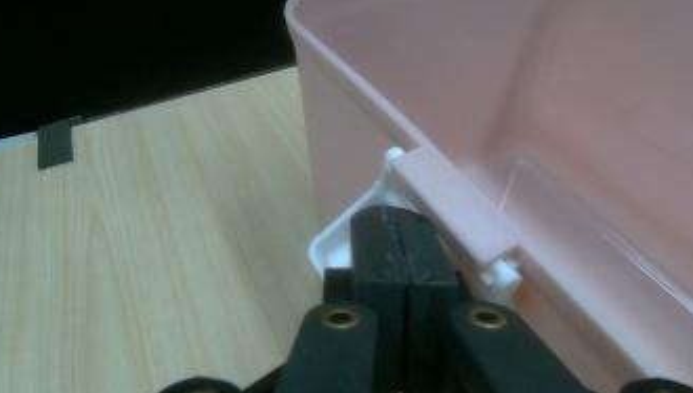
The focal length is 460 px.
> If I'm looking through this camera, how far away is the box at <595, 97> in centimetres?
Around 23.7 centimetres
> If I'm looking through this camera, how far away is the spot at <24, 246> in centimetres?
Around 24.4 centimetres
> If I'm looking through this camera, how far away is the white latch at <326, 253> in centimetres?
Around 9.6 centimetres
> If I'm looking through this camera, how far away is the spot at <542, 349> in centimetres?
Around 6.0 centimetres
> If I'm looking through this camera, how far away is the spot at <679, 95> in centimetres?
Around 20.3 centimetres
> If I'm looking through this camera, how far away is the spot at <362, 120> in centimetres?
Around 11.3 centimetres
> camera to the spot at <358, 305> distance pls
In centimetres, please.
Around 7.0 centimetres
> Camera-to-spot at <505, 198> range in centimetres?
Around 26.2 centimetres
